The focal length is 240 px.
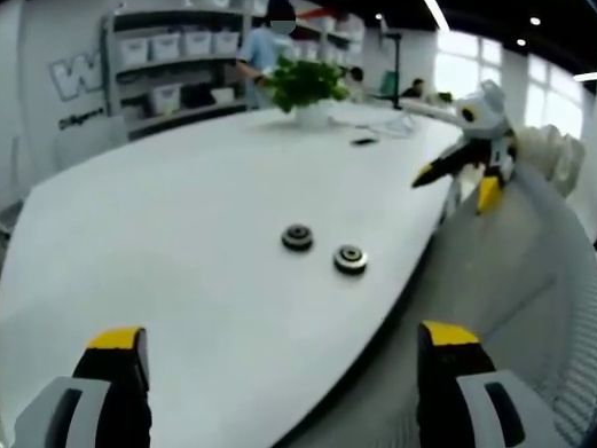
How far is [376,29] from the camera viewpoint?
3786mm

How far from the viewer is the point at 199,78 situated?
2343mm

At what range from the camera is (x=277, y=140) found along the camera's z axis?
2.649ft

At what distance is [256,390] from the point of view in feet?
0.578

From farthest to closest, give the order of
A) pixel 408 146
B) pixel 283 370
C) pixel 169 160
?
pixel 408 146 > pixel 169 160 > pixel 283 370

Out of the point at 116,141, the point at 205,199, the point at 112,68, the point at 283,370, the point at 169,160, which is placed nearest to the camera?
the point at 283,370

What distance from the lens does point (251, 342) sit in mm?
218

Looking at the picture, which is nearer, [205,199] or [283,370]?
[283,370]

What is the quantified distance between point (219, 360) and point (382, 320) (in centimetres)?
17.3

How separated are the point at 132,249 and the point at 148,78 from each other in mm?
2603

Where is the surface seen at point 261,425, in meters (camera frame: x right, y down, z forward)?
(-0.025, 0.166, 0.148)

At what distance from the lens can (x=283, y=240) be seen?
13.12 inches

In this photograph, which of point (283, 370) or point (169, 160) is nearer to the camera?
point (283, 370)

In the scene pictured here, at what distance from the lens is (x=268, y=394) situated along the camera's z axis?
0.174 metres

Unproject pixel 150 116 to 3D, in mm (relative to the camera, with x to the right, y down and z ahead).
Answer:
(-1479, -1091, 1964)

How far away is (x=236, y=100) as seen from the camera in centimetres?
245.7

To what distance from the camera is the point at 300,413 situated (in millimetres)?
160

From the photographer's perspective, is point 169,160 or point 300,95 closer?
point 169,160

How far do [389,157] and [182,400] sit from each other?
737 mm

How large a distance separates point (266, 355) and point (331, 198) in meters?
0.319

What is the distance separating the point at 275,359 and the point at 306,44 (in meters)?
3.876

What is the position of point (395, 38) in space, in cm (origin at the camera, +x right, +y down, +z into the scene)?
(93.5, -166.4, 161.6)

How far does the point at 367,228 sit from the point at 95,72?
277.1 cm
